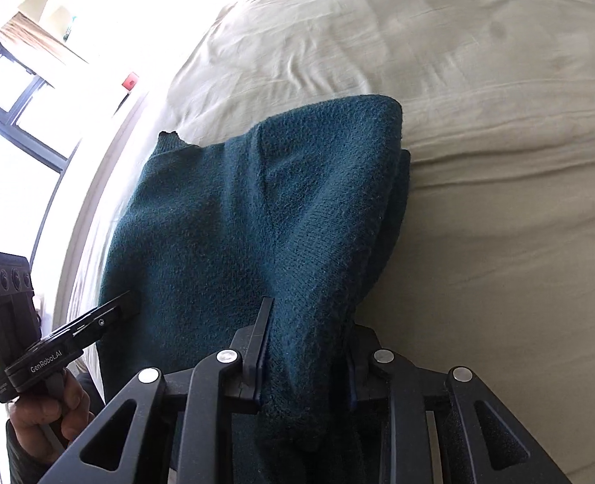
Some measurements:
Operator: What's the z-distance of pixel (x=104, y=354) from the camera, in mm? No need to be exact.
Robot: 166
Operator: What's the z-distance of pixel (x=252, y=360) from the camera, in mm? No need to be exact.
Robot: 75
Operator: What's the z-distance of pixel (x=403, y=434) from the camera, in mm? No need to be exact.
Robot: 44
Operator: What's the z-distance of pixel (x=308, y=365) from the camera, in mm? No need to be exact.
Robot: 74
Operator: What's the z-distance of pixel (x=179, y=394) from the camera, in mm? No need to be exact.
Robot: 61
Operator: What's the z-distance of pixel (x=448, y=423) from the camera, in mm? No need to be exact.
Robot: 50
